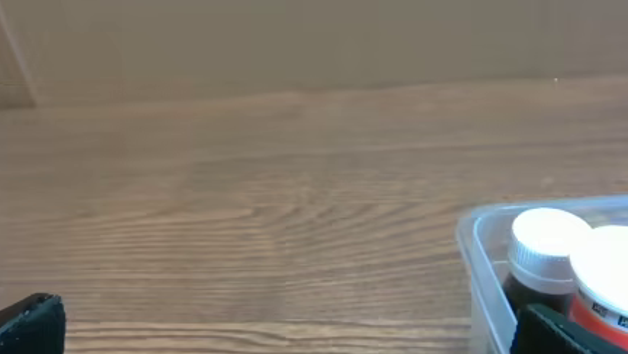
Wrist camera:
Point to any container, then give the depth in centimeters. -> (482, 270), 20 centimetres
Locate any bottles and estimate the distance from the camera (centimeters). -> (612, 287), 14 centimetres
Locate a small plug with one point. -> No small plug in view.
